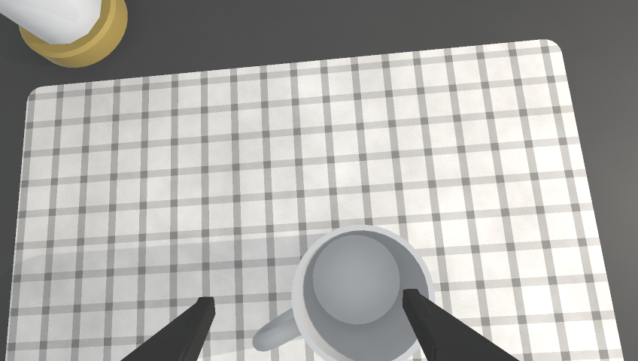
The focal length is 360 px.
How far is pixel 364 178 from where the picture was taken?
0.956ft

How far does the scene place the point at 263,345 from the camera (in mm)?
196

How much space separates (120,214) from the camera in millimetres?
300

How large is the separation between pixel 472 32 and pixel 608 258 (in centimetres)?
20.6

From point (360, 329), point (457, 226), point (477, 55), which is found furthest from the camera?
point (477, 55)

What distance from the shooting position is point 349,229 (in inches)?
7.40

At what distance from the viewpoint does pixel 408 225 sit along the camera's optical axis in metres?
0.283

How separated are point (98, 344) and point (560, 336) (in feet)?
1.145

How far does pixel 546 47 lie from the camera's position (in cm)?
30.0

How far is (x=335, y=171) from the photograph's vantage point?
29.4cm

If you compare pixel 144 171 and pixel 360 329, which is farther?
pixel 144 171

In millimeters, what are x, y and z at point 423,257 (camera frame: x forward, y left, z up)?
(278, -81, -59)

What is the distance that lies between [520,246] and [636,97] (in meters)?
0.155

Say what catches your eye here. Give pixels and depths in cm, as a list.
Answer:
- mug (353, 297): 27.2 cm

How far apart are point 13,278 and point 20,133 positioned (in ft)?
0.410

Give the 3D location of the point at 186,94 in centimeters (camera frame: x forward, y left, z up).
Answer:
(31.5, 11.5, 7.5)

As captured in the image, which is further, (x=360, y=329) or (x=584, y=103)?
(x=584, y=103)

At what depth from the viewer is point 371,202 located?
28.8 centimetres
